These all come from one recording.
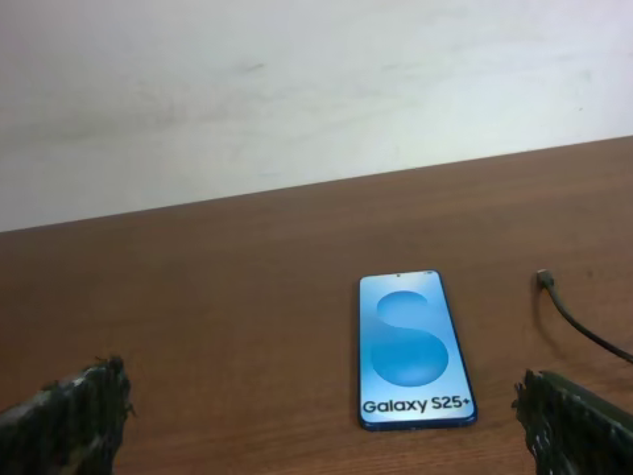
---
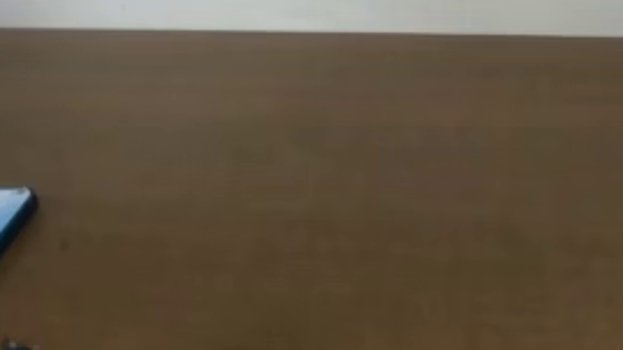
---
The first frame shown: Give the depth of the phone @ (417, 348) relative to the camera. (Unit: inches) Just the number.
12.6
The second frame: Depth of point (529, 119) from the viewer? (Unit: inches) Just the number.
19.1
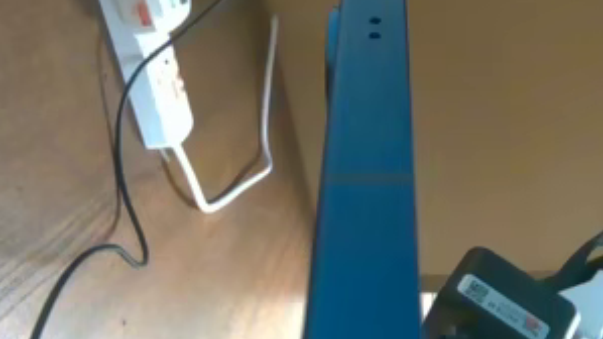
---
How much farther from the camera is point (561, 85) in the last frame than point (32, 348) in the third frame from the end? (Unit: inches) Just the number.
17.6
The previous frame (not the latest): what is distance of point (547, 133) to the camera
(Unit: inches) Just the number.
18.5
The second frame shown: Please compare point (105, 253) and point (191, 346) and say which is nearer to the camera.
point (191, 346)
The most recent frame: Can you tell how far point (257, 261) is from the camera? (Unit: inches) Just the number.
32.0
